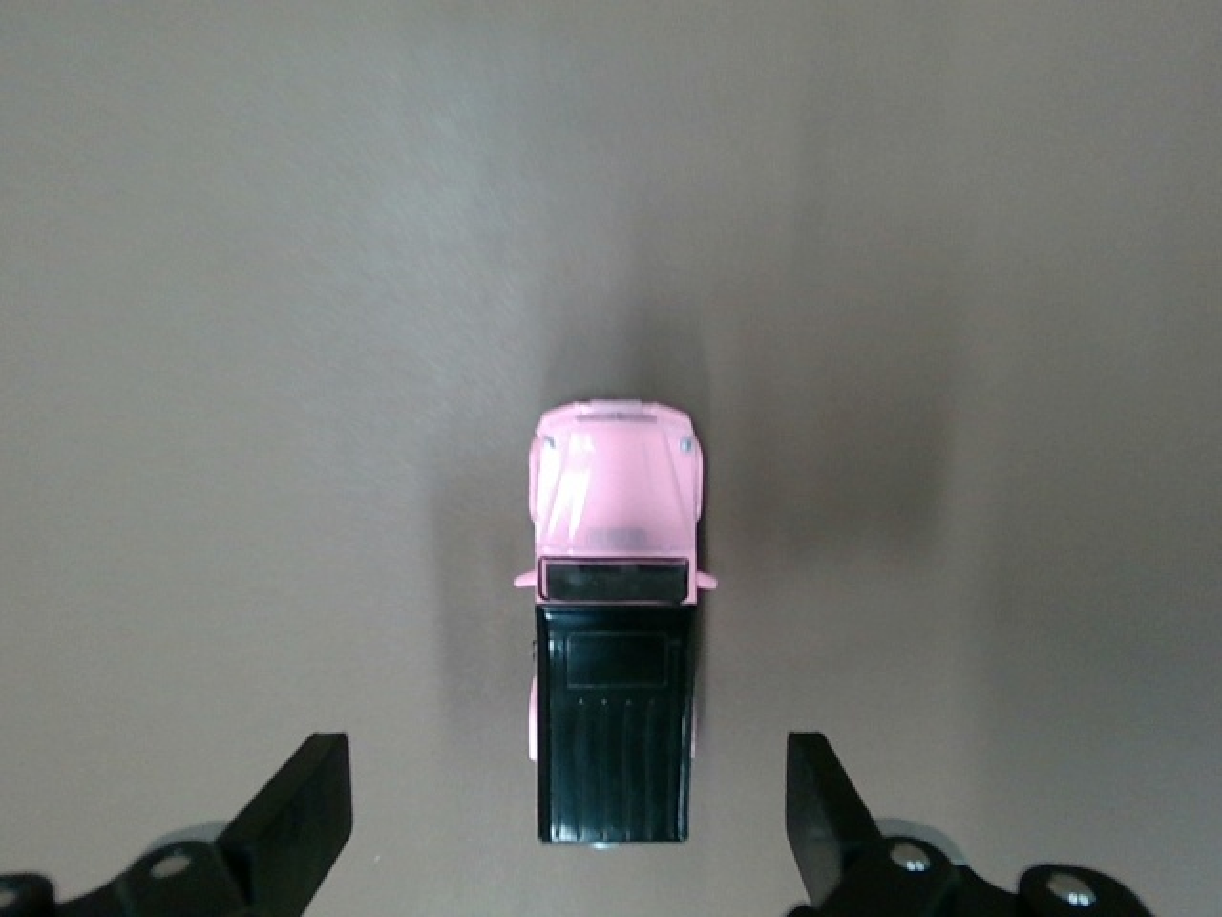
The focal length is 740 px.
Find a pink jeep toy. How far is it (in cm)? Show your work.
Position in the image: (617, 467)
Edge pixels: (615, 402), (615, 843)
Span in pixels = 843 - 402 = 441 px
Physical span ~ 12.1 cm
Depth = focal length * physical span / span in pixels = 740 * 12.1 / 441 = 20.3 cm
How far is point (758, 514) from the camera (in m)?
0.238
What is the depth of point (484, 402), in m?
0.232
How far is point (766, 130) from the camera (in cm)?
22.0
